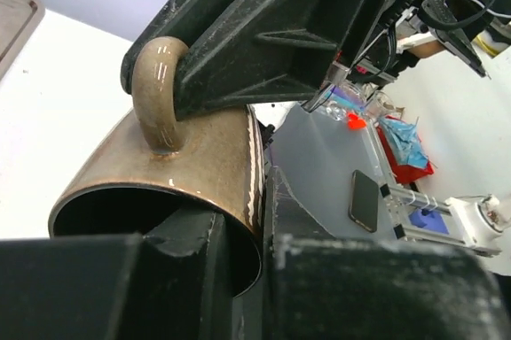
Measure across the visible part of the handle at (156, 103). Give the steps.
Real span ≈ 3.3 cm
Edges: (154, 151), (161, 37)
Span in pixels = √((161 - 154)² + (151 - 37)²) = 114 px
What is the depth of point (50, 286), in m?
0.031
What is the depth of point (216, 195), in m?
0.096
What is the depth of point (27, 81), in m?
0.576
